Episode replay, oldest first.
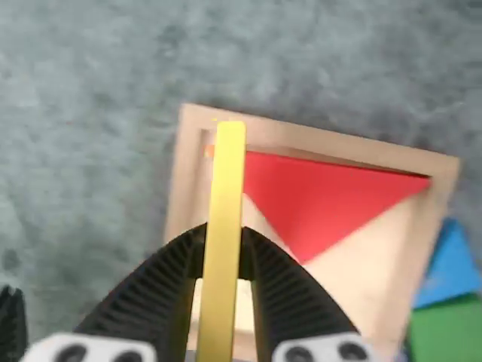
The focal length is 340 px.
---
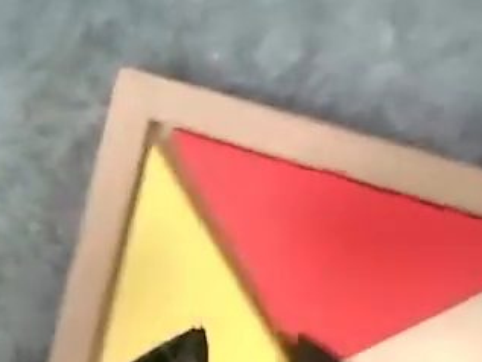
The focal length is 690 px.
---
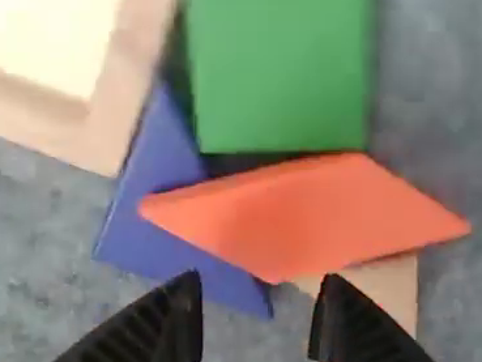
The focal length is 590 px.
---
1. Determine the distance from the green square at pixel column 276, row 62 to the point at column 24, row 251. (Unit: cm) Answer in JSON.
{"estimate_cm": 8.1}
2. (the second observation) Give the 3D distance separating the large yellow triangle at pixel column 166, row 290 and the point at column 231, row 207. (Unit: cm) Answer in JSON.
{"estimate_cm": 2.7}
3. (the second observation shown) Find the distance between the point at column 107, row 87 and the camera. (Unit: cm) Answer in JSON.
{"estimate_cm": 17.2}
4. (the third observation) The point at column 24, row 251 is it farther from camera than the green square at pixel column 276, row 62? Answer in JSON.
{"estimate": true}
